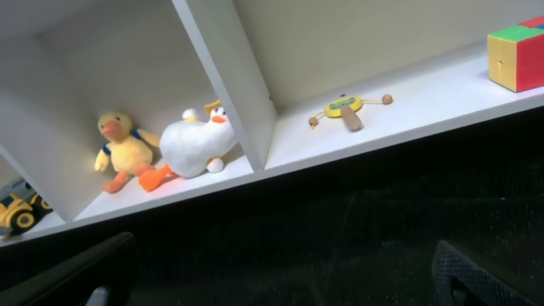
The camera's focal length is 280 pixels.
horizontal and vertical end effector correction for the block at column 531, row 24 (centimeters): 25.2 to the right, 5.8 up
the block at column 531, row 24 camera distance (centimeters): 27.3
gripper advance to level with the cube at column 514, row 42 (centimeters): 20.2
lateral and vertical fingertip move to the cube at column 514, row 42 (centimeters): 21.8 to the right, 4.5 up
